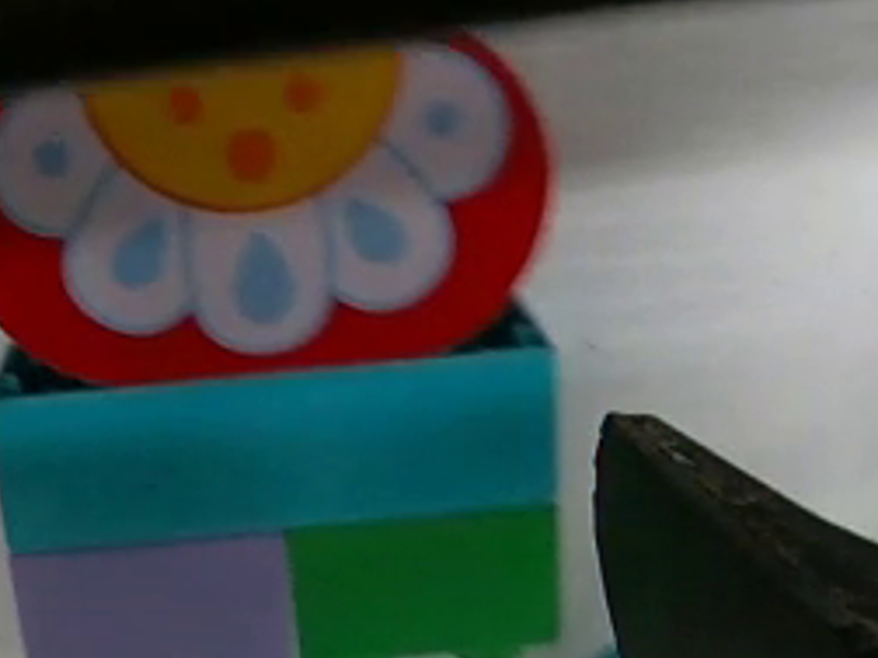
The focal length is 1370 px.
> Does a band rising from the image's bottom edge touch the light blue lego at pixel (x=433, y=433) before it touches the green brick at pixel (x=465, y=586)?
no
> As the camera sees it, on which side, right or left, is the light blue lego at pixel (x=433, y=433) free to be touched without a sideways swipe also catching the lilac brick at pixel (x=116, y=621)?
right
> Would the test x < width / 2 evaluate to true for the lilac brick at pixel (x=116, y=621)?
yes
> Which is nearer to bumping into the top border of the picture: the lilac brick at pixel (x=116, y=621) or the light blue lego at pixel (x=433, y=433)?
the light blue lego
